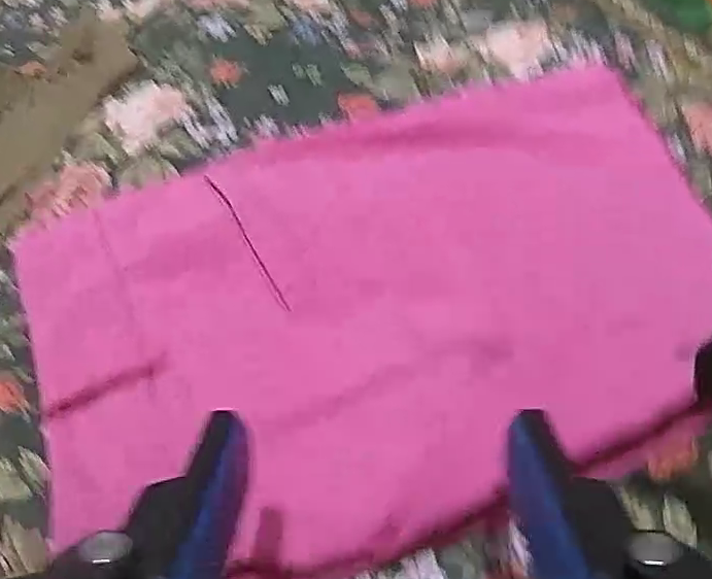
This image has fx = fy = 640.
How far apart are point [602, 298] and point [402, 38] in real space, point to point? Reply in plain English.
The distance from point [602, 298] to point [402, 38] is 0.295 m.
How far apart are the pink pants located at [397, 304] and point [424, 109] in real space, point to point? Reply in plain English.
The distance from the pink pants located at [397, 304] to point [424, 109] is 0.152 m.
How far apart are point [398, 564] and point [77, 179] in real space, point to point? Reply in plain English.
The distance from point [398, 564] to point [77, 179] is 0.279 m.
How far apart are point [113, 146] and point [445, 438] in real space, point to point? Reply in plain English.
The distance from point [113, 146] to point [445, 438] is 0.271 m.
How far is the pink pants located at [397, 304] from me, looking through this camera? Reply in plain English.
The pink pants located at [397, 304] sit 0.237 m from the camera.
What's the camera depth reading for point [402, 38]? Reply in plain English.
The camera's distance to point [402, 38] comes out to 0.457 m.
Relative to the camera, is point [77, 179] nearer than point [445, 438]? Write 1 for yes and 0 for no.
0
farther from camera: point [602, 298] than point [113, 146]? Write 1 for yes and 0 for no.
0
